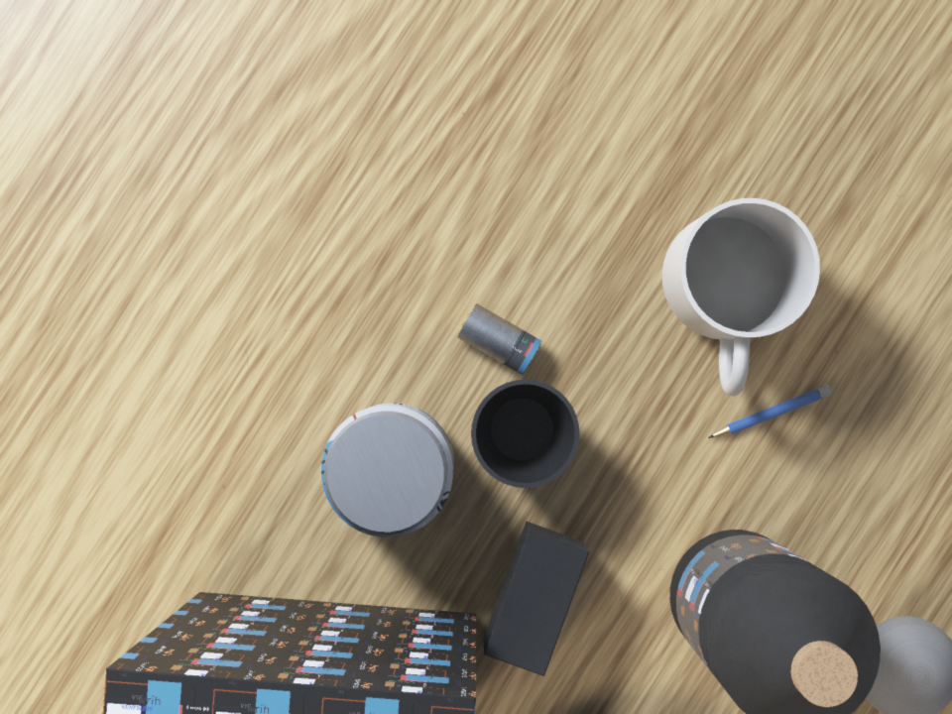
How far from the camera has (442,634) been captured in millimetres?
1090

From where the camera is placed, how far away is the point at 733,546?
3.621 ft

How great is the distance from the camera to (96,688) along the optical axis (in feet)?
3.917

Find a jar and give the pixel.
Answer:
(388, 470)

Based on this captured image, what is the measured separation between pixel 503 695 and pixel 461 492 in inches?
5.43

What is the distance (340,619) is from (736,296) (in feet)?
1.102

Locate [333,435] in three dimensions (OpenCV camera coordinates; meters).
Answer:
(-0.088, 0.049, 1.112)

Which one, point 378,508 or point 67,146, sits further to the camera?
point 67,146

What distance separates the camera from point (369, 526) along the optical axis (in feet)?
3.586

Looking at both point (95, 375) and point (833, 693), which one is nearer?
point (833, 693)

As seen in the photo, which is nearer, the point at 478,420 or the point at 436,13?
the point at 478,420

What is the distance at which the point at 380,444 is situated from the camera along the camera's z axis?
1093mm

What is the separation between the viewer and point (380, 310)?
1195 millimetres

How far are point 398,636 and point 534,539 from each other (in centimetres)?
11.3

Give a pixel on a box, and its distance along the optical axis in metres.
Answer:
(297, 659), 0.959 metres

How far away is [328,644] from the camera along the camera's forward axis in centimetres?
102.0

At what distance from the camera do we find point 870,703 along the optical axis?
3.917 feet

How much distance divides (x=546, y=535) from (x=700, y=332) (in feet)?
0.555

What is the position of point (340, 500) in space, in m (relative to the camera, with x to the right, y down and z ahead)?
(-0.082, 0.087, 1.093)
